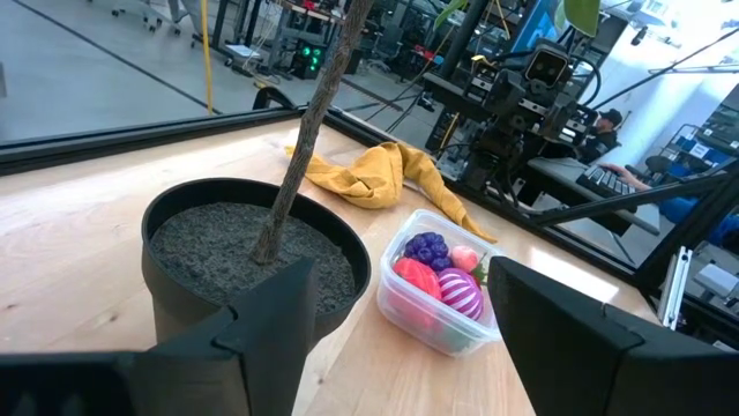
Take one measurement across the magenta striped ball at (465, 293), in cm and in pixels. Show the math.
Physical span: about 4.6 cm
Endpoints: (439, 278), (483, 304)
Span in the image = sqrt((483 - 439)^2 + (304 - 278)^2) = 51 px
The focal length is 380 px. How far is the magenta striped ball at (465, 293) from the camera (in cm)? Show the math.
Depth = focal length * physical span / span in the image = 380 * 4.6 / 51 = 34.3 cm
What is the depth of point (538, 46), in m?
0.544
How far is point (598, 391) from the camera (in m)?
0.063
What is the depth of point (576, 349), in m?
0.068
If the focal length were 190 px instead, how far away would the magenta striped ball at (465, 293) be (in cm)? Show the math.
Depth = focal length * physical span / span in the image = 190 * 4.6 / 51 = 17.1 cm
